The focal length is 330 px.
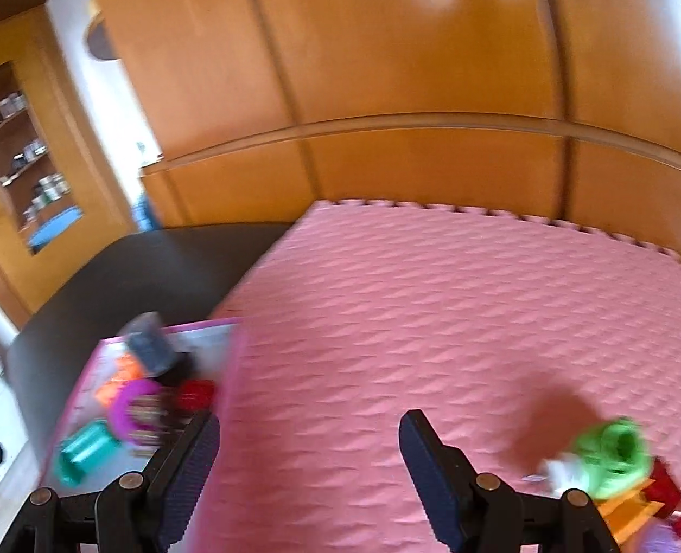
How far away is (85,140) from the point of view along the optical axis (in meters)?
1.382

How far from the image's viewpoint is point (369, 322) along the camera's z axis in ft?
0.975

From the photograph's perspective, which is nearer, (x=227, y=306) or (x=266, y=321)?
(x=266, y=321)

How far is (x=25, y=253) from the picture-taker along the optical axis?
1168 mm

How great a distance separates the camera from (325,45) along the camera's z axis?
37.0cm

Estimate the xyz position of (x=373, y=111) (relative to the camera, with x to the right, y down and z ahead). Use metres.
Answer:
(0.048, -0.224, 0.413)

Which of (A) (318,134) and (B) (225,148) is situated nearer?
(A) (318,134)

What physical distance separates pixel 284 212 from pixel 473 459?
1.684 feet

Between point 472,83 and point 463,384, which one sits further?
point 472,83

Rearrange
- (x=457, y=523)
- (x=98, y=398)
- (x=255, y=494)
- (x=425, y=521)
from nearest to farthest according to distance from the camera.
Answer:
(x=457, y=523), (x=425, y=521), (x=255, y=494), (x=98, y=398)

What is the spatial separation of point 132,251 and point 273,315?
0.609 metres

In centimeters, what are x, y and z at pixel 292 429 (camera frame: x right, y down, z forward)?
(-3.4, 11.1, 22.3)

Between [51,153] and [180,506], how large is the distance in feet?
6.755

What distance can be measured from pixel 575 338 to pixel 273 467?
0.878 feet

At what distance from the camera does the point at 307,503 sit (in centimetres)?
17.5

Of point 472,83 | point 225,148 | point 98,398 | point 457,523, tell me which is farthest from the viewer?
point 225,148

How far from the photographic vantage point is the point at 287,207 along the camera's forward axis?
0.587 metres

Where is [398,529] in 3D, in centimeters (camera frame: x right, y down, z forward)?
(3.8, 14.6, 15.3)

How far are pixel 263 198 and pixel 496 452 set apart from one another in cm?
54.8

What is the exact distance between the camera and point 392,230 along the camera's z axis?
0.415 m

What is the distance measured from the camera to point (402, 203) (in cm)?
47.2

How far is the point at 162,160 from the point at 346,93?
46.8cm

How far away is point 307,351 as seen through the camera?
0.928 ft
